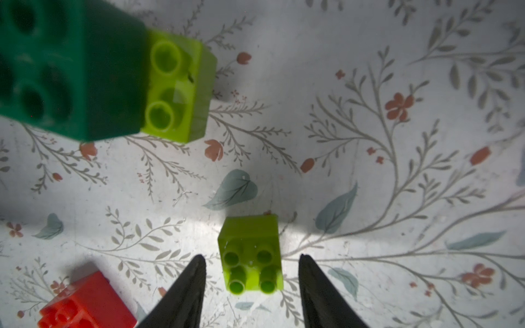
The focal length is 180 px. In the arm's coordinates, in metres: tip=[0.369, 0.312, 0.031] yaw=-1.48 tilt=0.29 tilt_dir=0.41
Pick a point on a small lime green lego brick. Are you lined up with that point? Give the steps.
Small lime green lego brick: at (249, 249)
Where the gripper would land: (255, 265)
Gap right in the picture: about -0.003 m
Gap up in the picture: about 0.010 m
Picture right, in the arm's axes = (cos(yaw), sin(yaw)) = (cos(-1.48), sin(-1.48)) = (0.091, -0.996)
Picture up, in the arm's axes = (-sin(yaw), cos(yaw)) = (0.996, 0.091)
Move = gap right * picture right + gap up * picture up = -0.003 * (0.091, -0.996) + 0.010 * (0.996, 0.091) = (0.010, 0.004) m
Target = tip + move = (0.369, 0.312) + (0.010, 0.004) = (0.379, 0.316) m
Length of the move = sqrt(0.010^2 + 0.004^2) = 0.011 m
Lined up (within 0.02 m)? 0.011 < 0.02, so yes
